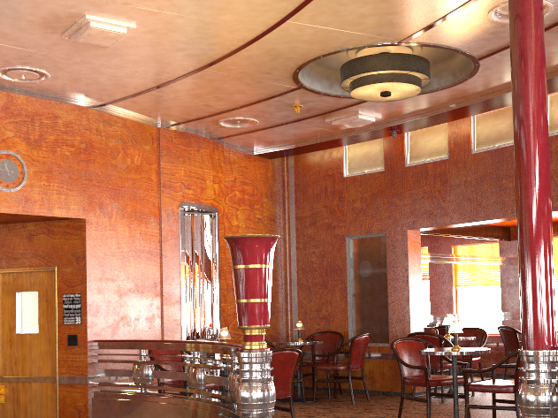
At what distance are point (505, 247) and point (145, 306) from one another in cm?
578

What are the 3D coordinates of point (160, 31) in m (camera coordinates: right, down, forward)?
(-0.87, -1.31, 5.95)

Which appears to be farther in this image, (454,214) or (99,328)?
(454,214)

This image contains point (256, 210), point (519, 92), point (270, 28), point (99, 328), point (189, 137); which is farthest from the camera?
point (256, 210)

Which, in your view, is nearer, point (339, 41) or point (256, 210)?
point (339, 41)

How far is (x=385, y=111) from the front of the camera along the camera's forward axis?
848 centimetres

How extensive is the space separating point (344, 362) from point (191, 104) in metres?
3.61

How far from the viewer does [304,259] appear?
35.3 feet

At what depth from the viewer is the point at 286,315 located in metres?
10.8

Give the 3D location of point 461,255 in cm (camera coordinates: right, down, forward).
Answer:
(250, 64, 1067)

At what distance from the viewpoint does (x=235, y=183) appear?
10.00m

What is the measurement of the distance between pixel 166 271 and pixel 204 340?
5.82ft

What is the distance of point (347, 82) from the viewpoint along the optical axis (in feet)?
23.2

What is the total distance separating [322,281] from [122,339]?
3.72m

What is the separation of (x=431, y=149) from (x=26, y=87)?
4707 millimetres

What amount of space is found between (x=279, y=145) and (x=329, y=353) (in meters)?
2.79

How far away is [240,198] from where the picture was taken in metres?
10.0

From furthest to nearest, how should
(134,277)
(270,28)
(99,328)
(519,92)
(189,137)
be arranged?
(189,137)
(134,277)
(99,328)
(270,28)
(519,92)

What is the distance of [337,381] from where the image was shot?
8.98 metres

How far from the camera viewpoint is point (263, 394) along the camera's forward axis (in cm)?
508

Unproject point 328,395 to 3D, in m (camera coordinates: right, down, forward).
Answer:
(0.61, 2.28, 9.44)

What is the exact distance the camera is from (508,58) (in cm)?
674
